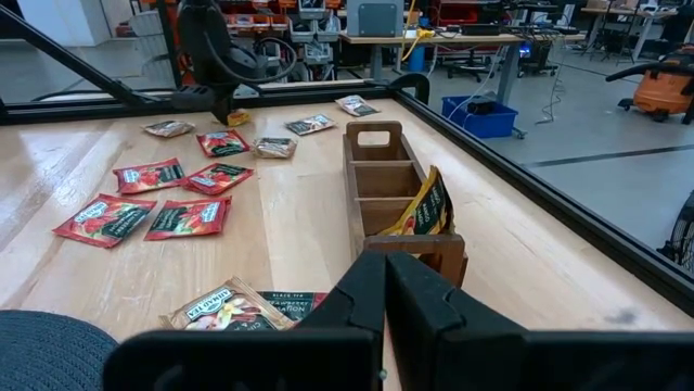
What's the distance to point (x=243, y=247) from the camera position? Around 32.6 centimetres.
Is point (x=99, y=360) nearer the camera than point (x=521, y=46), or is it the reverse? Point (x=99, y=360).
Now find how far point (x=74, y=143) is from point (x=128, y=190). Around 22.1 centimetres.
